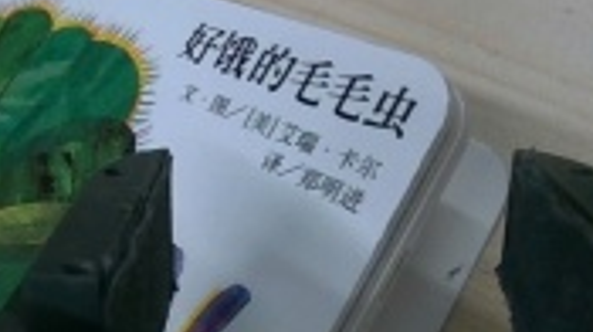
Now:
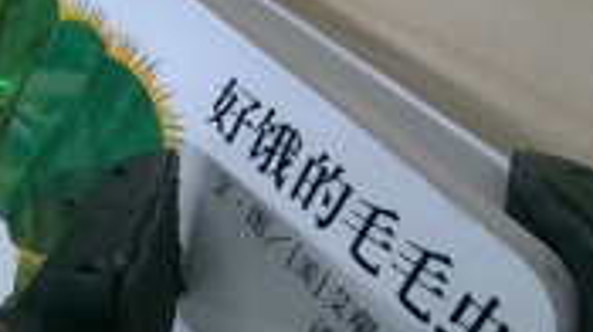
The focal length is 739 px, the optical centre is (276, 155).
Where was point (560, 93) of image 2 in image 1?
[405, 6]
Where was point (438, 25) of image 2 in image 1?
out of view
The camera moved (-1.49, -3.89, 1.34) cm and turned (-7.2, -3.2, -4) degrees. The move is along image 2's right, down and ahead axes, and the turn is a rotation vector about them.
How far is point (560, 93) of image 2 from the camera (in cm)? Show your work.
Same point in image 1: (405, 6)
Lens distortion: small
Without the rotation = (405, 6) rotated by (7.2, 3.2, 4) degrees = (467, -85)
Parallax in y = -85 - 93 = -178 px
Pixels from centre = -85 - 155 = -240 px
Depth = (focal length * move down - pixels from centre * move ahead) / parallax = (739 * (-3.89) - (-240) * 1.34) / (-178) = (-2874.71 - (-321.6)) / (-178) = -2553.11 / (-178) = 14.3 cm
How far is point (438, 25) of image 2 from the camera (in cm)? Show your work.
Same point in image 1: out of view, so can't triangulate
Depth by eye ≈ 15.8 cm
